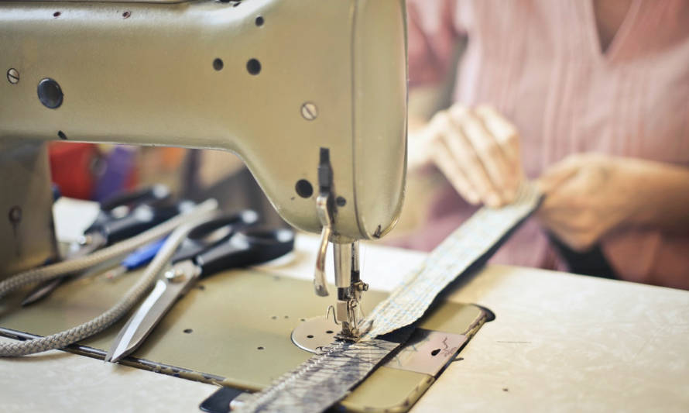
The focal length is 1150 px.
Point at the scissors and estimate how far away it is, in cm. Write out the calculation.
Position in the image: (201, 264)
Edges: (105, 356), (285, 228)
Span in the image = √((285 − 105)² + (356 − 228)²) = 221 px
True span ≈ 20.1 cm
Distance = focal length × true span ÷ span in the image = 1150 × 20.1 ÷ 221 = 104.6 cm
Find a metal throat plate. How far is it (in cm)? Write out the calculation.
Position in the image: (405, 359)
Edges: (292, 332), (454, 354)
Span in the image = √((454 − 292)² + (354 − 332)²) = 163 px
True span ≈ 12.8 cm
Distance = focal length × true span ÷ span in the image = 1150 × 12.8 ÷ 163 = 90.3 cm
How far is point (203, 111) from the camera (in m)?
0.89
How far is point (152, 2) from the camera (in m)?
0.90
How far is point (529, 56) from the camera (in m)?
1.24
